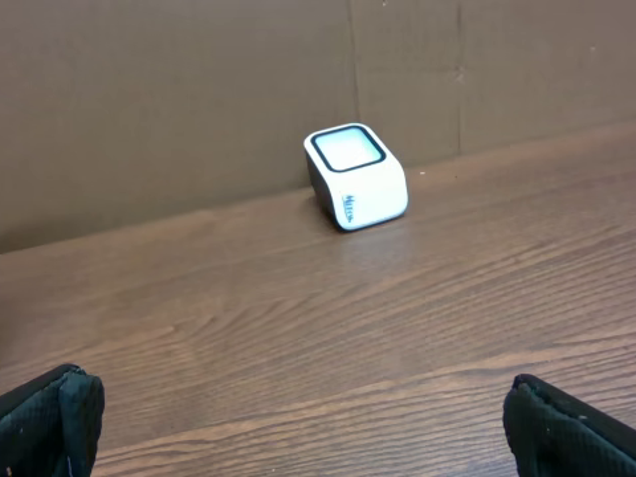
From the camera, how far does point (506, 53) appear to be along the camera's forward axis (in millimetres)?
595

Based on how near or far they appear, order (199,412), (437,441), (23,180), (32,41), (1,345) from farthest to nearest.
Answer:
(23,180) > (32,41) > (1,345) > (199,412) > (437,441)

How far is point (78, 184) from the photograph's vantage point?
23.54 inches

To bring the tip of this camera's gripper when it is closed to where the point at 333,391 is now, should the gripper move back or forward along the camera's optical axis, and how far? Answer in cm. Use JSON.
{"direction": "forward", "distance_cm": 21.2}

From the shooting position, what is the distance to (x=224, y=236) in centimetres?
53.9

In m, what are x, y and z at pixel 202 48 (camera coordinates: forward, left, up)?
(0.536, 0.147, 0.240)

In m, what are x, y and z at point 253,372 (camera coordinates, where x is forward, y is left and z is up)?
(0.333, 0.050, -0.105)

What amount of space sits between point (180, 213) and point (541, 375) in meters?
0.49

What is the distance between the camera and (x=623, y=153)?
57.4 cm

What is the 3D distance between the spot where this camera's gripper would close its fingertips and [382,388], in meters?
0.23

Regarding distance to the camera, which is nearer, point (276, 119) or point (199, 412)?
point (199, 412)

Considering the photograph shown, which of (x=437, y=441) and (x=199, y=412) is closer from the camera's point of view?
(x=437, y=441)

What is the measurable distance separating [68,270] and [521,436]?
55.6 cm

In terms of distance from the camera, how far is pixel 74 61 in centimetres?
52.3

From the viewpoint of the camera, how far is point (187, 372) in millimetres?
342

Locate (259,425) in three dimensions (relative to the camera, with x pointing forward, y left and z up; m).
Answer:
(0.290, 0.040, -0.127)

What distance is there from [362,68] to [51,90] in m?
0.41

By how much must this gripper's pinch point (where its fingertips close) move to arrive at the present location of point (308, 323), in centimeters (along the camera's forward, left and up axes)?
(27.8, 0.4, -4.0)

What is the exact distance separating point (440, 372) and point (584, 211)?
278 mm

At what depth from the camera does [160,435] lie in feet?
0.96

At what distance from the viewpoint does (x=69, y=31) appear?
0.51 metres

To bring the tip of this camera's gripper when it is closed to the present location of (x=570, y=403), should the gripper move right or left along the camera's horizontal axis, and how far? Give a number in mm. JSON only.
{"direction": "right", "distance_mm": 51}

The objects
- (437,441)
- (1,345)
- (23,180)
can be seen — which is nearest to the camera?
(437,441)

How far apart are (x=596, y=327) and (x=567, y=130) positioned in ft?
1.46

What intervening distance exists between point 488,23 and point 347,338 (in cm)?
47.1

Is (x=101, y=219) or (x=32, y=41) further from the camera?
(x=101, y=219)

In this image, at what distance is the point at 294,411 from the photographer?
0.30 m
